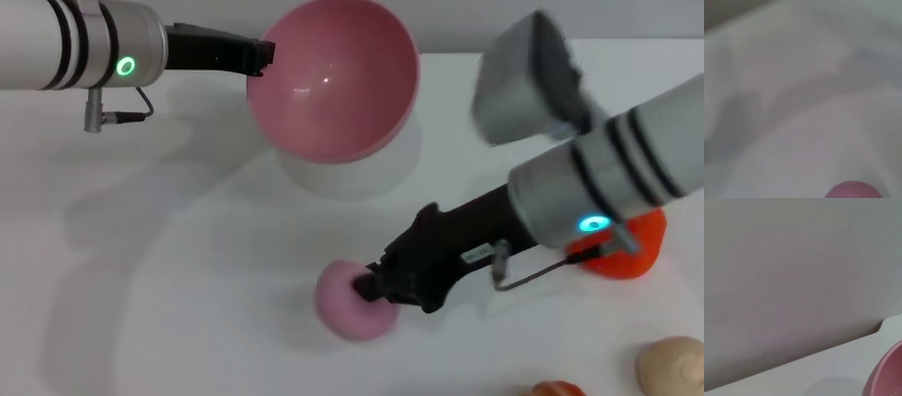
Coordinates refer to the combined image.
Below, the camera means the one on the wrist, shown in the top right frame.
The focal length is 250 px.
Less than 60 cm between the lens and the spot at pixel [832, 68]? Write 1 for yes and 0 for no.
1

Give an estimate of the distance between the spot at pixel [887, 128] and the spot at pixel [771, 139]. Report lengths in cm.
15.9 cm

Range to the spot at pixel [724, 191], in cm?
33.5 cm

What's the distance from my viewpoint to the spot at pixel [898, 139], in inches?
12.3 in

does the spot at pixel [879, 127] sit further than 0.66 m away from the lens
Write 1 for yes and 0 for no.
0

